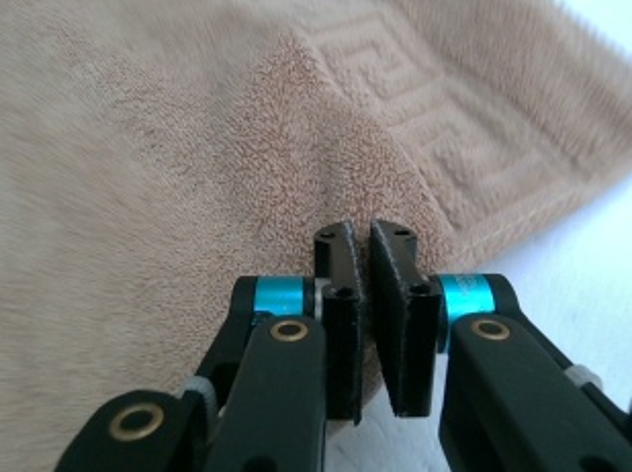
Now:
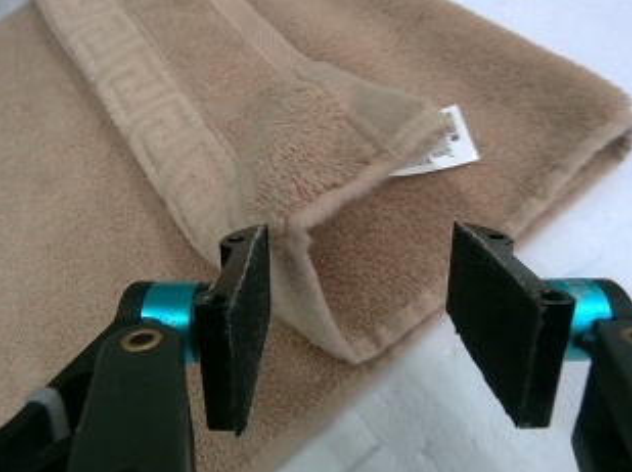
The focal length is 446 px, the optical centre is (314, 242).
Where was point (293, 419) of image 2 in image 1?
hidden
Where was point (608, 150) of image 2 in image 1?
moved
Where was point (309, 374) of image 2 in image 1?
hidden
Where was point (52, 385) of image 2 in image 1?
on the gripper
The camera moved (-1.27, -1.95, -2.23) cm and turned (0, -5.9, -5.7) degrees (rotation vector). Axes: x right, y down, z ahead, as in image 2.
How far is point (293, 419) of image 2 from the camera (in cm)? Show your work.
Match in image 1: hidden, so can't triangulate
Estimated depth ≈ 15.0 cm
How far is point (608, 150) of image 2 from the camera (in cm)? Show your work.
Match in image 1: it moved, so can't triangulate
Estimated depth ≈ 17.7 cm
